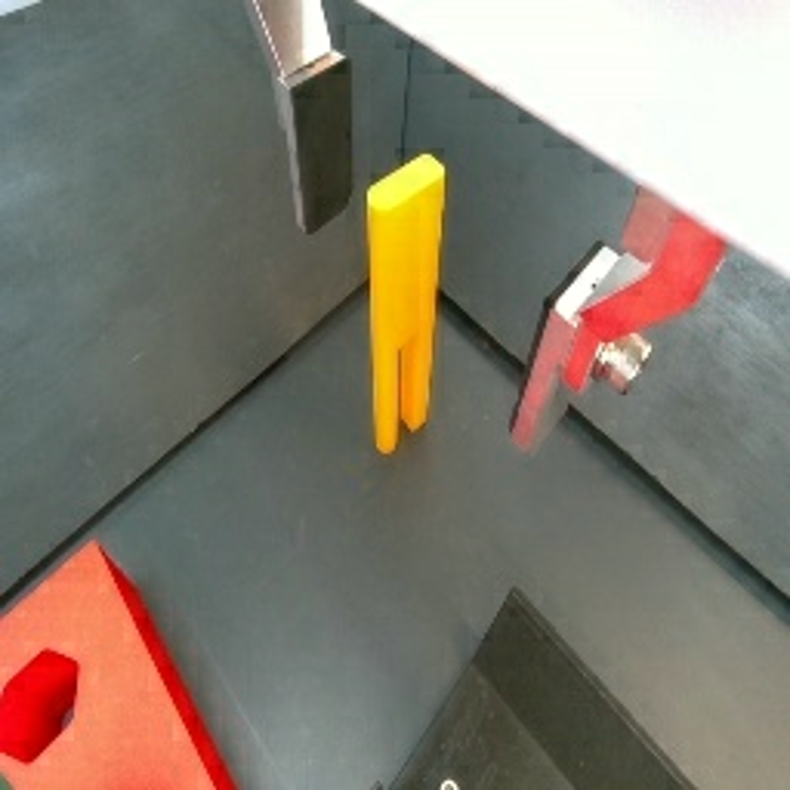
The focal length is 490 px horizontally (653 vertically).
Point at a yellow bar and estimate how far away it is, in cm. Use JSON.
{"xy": [402, 303], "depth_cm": 24.9}
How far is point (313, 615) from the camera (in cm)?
28.1
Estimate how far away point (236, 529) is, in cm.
30.5
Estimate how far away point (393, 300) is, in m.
0.242
